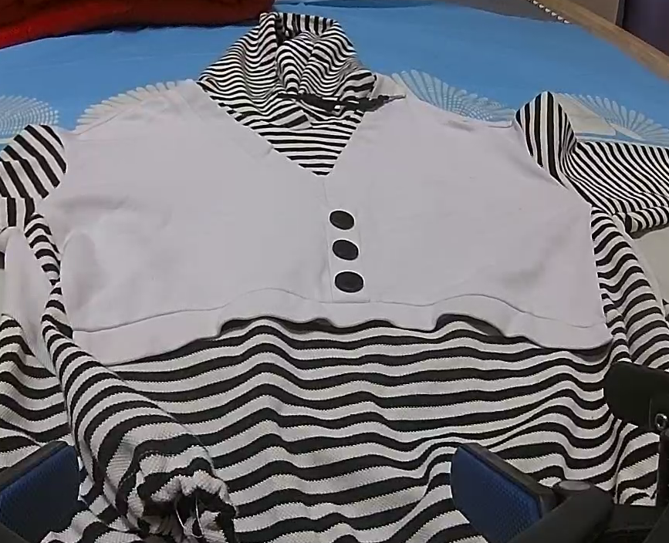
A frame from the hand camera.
**Question:** How much distance separates the camera from the surface at <648, 256>? [cm] No need to be exact.
**Answer:** 52 cm

**Question:** How far is the surface at <511, 86> from me, looking through this camera? [cm] No need to be exact.
**Answer:** 86 cm

**Question:** The surface at <295, 445> vs the surface at <364, 21>, which is nearer the lens?
**Answer:** the surface at <295, 445>

**Question:** How far off is the surface at <148, 41> from whoever took this picture? [cm] No need to be exact.
**Answer:** 90 cm

**Question:** distance between the surface at <295, 445> and the surface at <127, 337>? [cm] No need to be exact.
**Answer:** 12 cm

**Question:** Tell me the distance between the camera and the surface at <179, 362>. [cm] No need to be exact.
**Answer:** 32 cm

**Question:** If I drew a straight line from the surface at <179, 362> to the surface at <511, 86>, how long would it be? [cm] No need to be exact.
**Answer:** 74 cm

